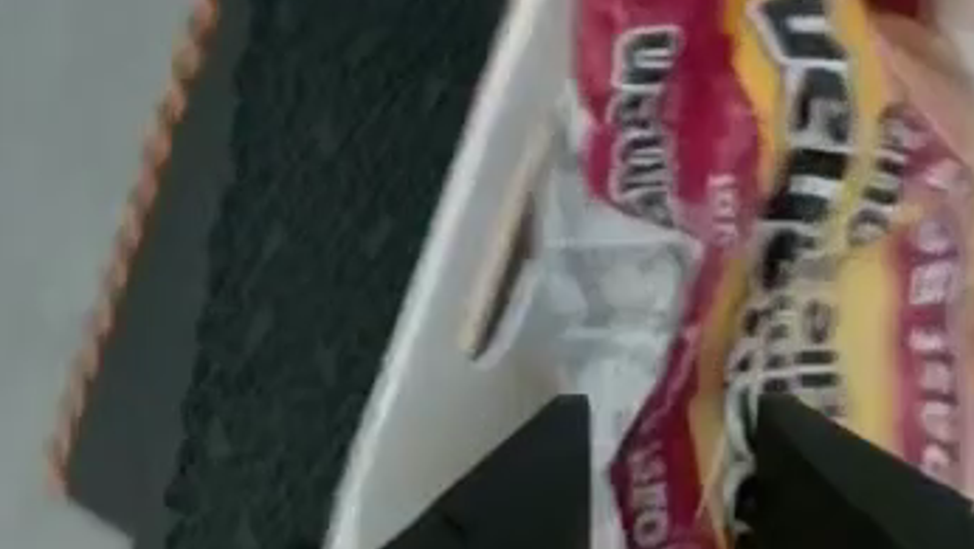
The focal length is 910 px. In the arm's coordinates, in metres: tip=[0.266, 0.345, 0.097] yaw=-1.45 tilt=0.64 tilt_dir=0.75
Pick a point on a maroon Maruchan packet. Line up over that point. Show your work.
Maroon Maruchan packet: at (803, 243)
Where the gripper would land: (671, 437)
Offset right in the picture: about 0.018 m
Offset up in the picture: about 0.022 m
Picture right, in the arm's axes = (cos(yaw), sin(yaw)) = (cos(-1.45), sin(-1.45)) = (0.121, -0.993)
Picture up, in the arm's axes = (-sin(yaw), cos(yaw)) = (0.993, 0.121)
Move = offset right * picture right + offset up * picture up = 0.018 * (0.121, -0.993) + 0.022 * (0.993, 0.121) = (0.024, -0.015) m
Target = tip + move = (0.266, 0.345) + (0.024, -0.015) = (0.290, 0.330) m
Length of the move = sqrt(0.024^2 + (-0.015)^2) = 0.028 m
Lined up already (within 0.02 m)? 0.028 >= 0.02, so no
